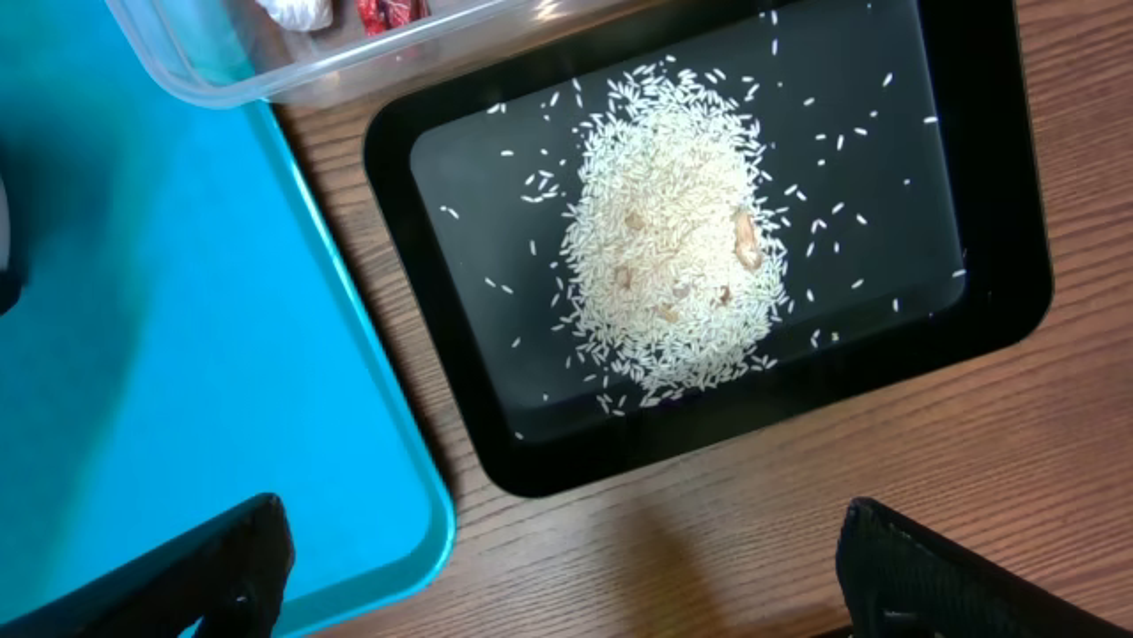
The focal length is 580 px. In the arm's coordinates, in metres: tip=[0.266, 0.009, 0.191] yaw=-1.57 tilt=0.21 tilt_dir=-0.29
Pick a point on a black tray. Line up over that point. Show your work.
Black tray: pixel (939, 179)
Going straight down, the gripper lands at: (539, 299)
Error right in the picture ≈ 0.196 m
Error up in the picture ≈ 0.060 m
Picture right, in the arm's axes = (cos(yaw), sin(yaw)) = (cos(-1.57), sin(-1.57)) = (0.001, -1.000)
Picture up, in the arm's axes = (-sin(yaw), cos(yaw)) = (1.000, 0.001)
Move = error right * picture right + error up * picture up = 0.196 * (0.001, -1.000) + 0.060 * (1.000, 0.001) = (0.060, -0.196) m
New position = tip + move = (0.266, 0.009) + (0.060, -0.196) = (0.326, -0.187) m
Distance to move = sqrt(0.060^2 + (-0.196)^2) = 0.205 m
Lined up to begin with (within 0.02 m)? 0.205 >= 0.02, so no
